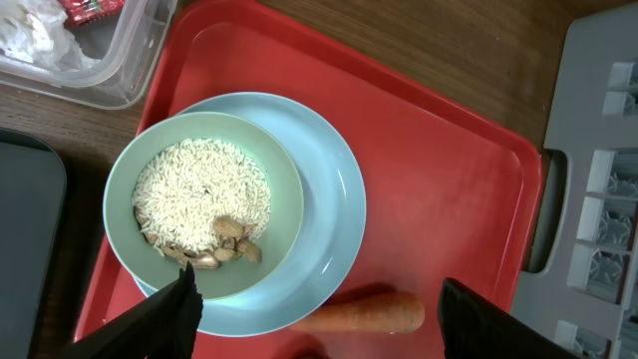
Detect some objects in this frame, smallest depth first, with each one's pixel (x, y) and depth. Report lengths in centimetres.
white crumpled tissue: [32, 31]; 18.0 cm
light green bowl: [155, 270]; 20.5 cm
dark gray tablet: [32, 176]; 20.5 cm
clear plastic container: [128, 44]; 21.1 cm
white rice: [190, 183]; 22.6 cm
light blue plate: [329, 240]; 28.4 cm
orange carrot: [397, 312]; 28.4 cm
gray plastic crate: [582, 296]; 33.0 cm
red tray: [453, 191]; 33.9 cm

